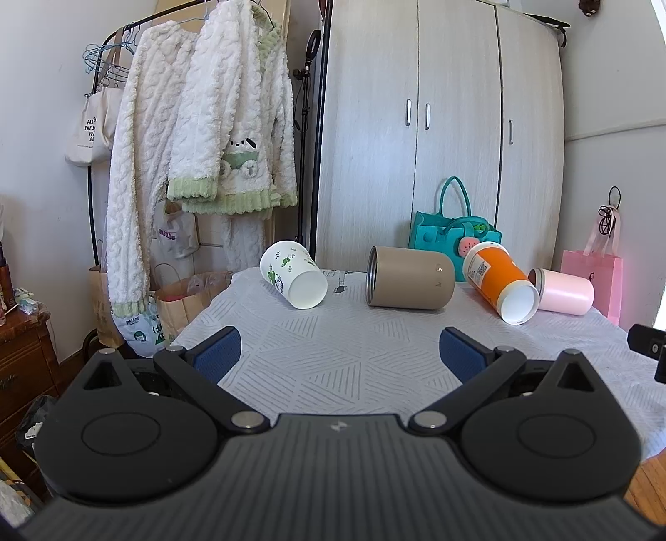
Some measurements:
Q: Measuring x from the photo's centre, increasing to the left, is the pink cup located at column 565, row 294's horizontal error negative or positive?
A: negative
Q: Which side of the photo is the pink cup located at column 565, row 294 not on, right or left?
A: left
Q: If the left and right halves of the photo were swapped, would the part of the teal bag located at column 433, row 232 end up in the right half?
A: no
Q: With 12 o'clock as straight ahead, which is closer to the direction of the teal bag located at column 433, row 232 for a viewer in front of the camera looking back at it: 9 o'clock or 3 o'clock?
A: 9 o'clock
